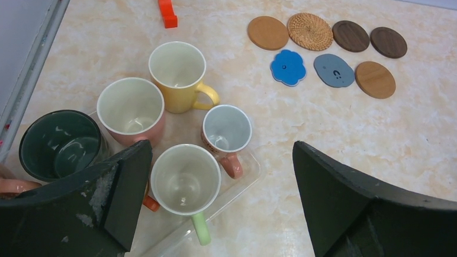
If the arm swaps the places of the yellow cup near (176, 61) and the green cup near (63, 145), which way does the green cup near (63, 145) travel in the image, left or right?
Answer: Right
In 'from the camera, the green cup near (63, 145) is on the ___ of the yellow cup near (176, 61)', which option is correct, right or left?
Answer: Left
Treating the picture as a map oriented with north at the top, which is further south: the yellow cup near (176, 61) or the green cup near (63, 145)?
Answer: The green cup
If the photo is rotated 90 degrees clockwise, which ends up farther left: the yellow cup near (176, 61) or the pinkish cup near (227, 129)?
Answer: The pinkish cup
